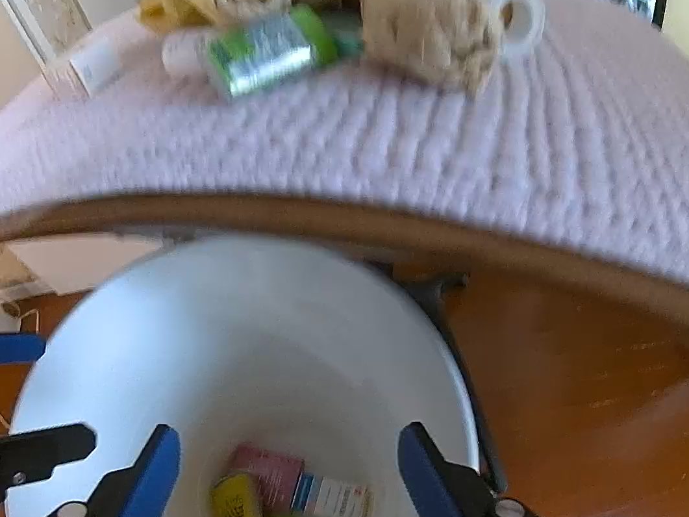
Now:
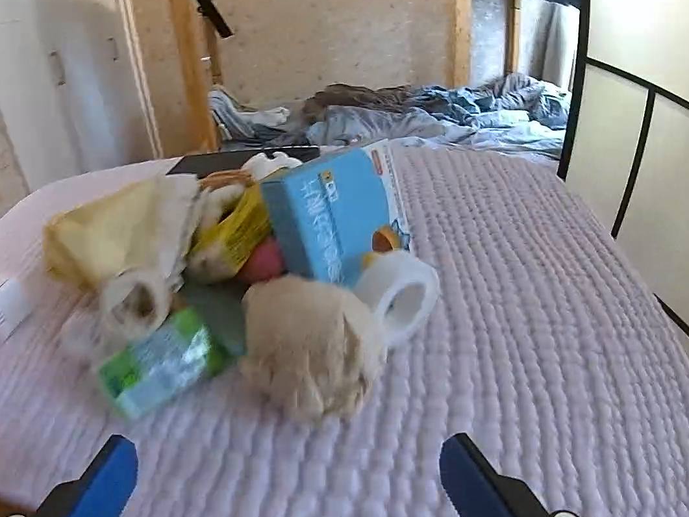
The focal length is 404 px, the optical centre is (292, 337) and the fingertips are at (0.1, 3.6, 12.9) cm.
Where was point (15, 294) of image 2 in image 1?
[104, 52]
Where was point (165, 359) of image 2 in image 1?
[279, 37]
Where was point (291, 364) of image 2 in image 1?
[415, 19]
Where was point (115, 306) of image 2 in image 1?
out of view
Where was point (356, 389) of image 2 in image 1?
[481, 51]
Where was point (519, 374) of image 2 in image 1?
[632, 104]
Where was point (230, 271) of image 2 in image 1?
out of view
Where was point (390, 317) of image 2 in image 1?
[504, 27]
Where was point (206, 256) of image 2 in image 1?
out of view
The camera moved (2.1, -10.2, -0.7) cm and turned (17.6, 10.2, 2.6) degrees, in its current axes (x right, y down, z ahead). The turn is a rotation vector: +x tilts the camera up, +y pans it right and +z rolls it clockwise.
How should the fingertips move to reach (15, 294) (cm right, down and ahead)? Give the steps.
In image 1: (104, 52)
Lens distortion: too large to triangulate
Depth ≈ 25.9 cm
Right of the camera ≈ -21.5 cm
Down from the camera ≈ -3.4 cm
From the fingertips = (right, down, depth) - fingertips = (-21.5, -3.4, 25.9) - (0.1, 3.6, 12.9) = (-21.6, -7.0, 13.0) cm
If I closed now, would that point be between the fingertips? no
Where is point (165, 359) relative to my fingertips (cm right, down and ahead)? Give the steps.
In image 1: (279, 37)
Lens distortion: too large to triangulate
Depth ≈ 19.8 cm
Right of the camera ≈ -6.4 cm
Down from the camera ≈ 1.1 cm
From the fingertips = (right, down, depth) - fingertips = (-6.4, 1.1, 19.8) - (0.1, 3.6, 12.9) = (-6.5, -2.5, 6.9) cm
If I closed now, would that point be between the fingertips? no
